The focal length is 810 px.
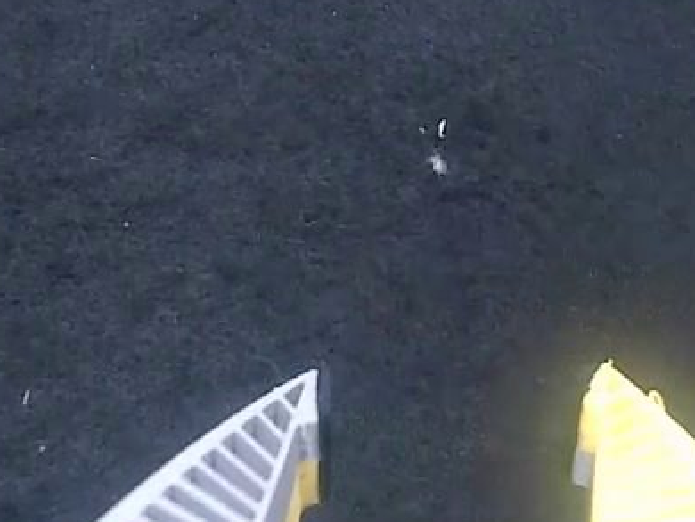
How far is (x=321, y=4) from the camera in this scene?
0.259 meters

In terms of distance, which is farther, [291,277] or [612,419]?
[291,277]

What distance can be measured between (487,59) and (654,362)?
0.114 metres

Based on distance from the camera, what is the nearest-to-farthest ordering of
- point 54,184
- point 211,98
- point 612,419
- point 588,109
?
1. point 612,419
2. point 54,184
3. point 211,98
4. point 588,109

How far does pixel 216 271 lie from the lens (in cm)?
20.3

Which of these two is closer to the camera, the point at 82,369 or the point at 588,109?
the point at 82,369

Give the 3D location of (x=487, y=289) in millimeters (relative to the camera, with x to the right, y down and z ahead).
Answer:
(39, 8, 225)

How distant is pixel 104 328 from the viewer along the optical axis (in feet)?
0.617

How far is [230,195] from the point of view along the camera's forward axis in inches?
8.47

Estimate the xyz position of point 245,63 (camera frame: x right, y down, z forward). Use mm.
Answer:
(-29, -57, 238)

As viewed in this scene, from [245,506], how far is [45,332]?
98 mm

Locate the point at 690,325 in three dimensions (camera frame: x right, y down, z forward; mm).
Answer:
(105, 20, 241)

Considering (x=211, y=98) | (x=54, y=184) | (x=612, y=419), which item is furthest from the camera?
(x=211, y=98)

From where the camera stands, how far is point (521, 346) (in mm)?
219

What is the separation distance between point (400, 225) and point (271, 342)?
0.174 ft

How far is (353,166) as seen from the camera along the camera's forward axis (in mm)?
232

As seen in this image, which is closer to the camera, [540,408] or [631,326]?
[540,408]

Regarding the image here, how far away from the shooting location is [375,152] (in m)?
0.237

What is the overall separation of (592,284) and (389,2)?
114 millimetres

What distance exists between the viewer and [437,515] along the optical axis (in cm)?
18.8

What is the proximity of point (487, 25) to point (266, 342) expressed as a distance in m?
0.146

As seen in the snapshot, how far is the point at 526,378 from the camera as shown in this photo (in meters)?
0.214

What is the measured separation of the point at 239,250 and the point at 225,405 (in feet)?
0.136
